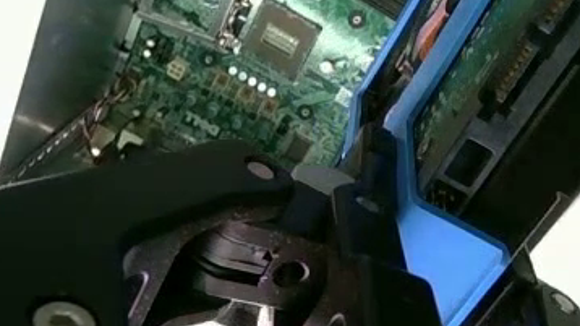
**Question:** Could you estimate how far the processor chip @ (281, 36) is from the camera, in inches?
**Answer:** 17

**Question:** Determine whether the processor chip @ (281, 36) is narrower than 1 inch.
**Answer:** No.

